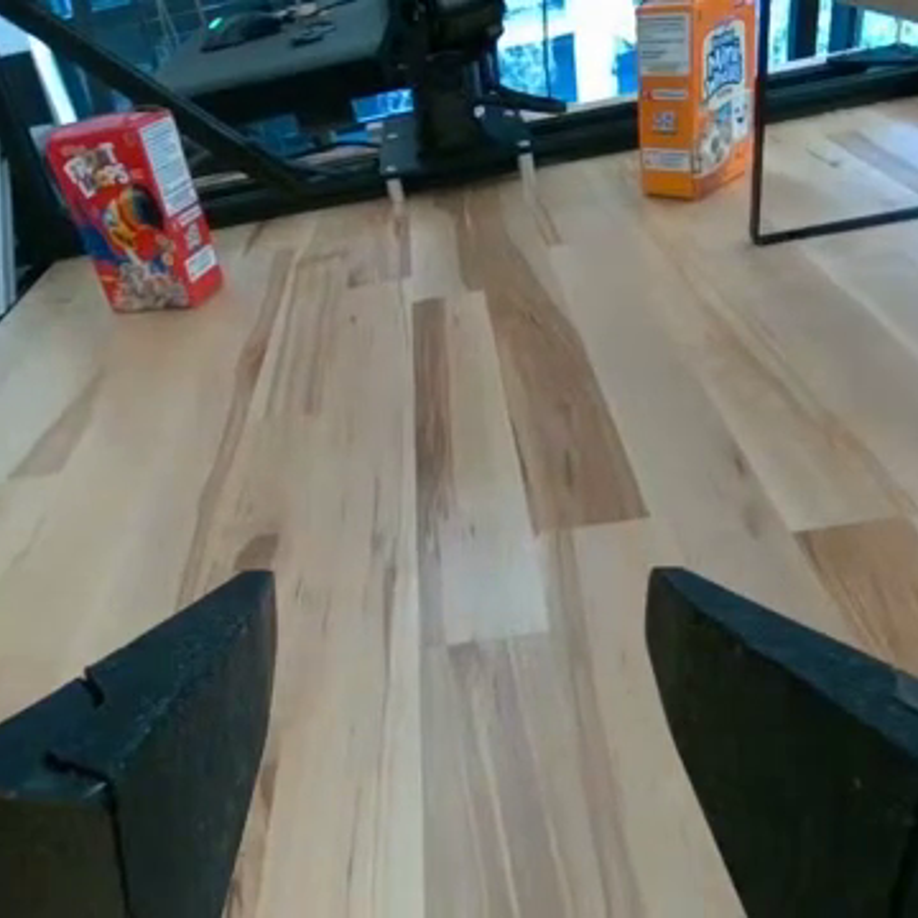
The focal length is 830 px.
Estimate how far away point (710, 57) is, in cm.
51.4
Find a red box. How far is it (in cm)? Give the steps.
Location: (118, 167)
Edges: (103, 116), (165, 307)
Span in pixels = sqrt((165 - 103)**2 + (307 - 116)**2) = 201 px
True span ~ 12.6 cm
Depth = focal length * true span / span in pixels = 830 * 12.6 / 201 = 52.0 cm
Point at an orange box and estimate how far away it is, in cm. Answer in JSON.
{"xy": [687, 149], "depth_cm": 53.8}
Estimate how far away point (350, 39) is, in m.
1.04
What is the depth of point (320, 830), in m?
0.23
